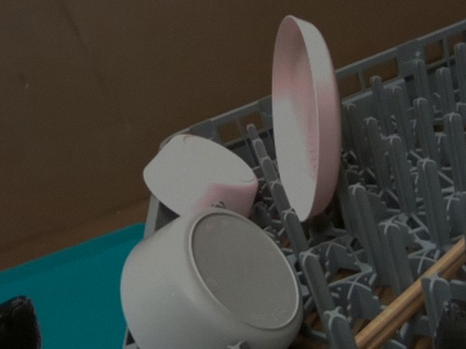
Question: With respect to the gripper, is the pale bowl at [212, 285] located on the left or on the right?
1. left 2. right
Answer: 1

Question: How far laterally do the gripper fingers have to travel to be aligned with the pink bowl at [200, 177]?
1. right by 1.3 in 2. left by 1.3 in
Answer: 2

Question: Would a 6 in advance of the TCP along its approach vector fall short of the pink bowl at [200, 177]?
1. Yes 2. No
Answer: 1

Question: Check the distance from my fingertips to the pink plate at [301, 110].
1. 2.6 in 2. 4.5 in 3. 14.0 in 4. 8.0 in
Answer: 3

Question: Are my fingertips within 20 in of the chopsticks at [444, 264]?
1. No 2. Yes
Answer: 2

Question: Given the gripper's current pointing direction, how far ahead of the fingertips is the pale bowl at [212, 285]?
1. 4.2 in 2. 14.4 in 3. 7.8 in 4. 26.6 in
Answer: 1

